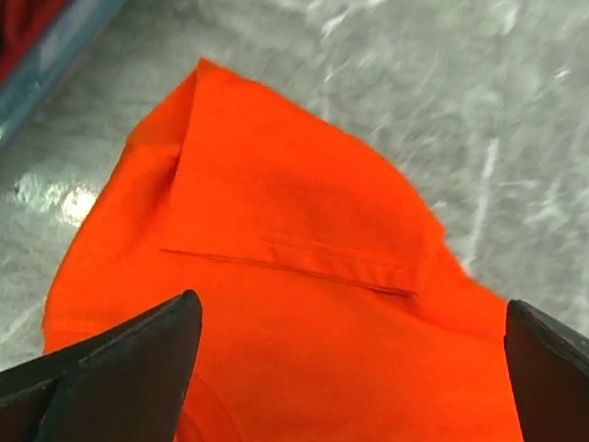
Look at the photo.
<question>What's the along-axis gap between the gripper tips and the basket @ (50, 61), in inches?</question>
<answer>~4.0 in</answer>
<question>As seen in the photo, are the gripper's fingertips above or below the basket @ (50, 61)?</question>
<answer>below</answer>
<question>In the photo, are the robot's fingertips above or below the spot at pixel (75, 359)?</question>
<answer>above</answer>
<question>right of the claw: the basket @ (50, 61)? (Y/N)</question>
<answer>N</answer>
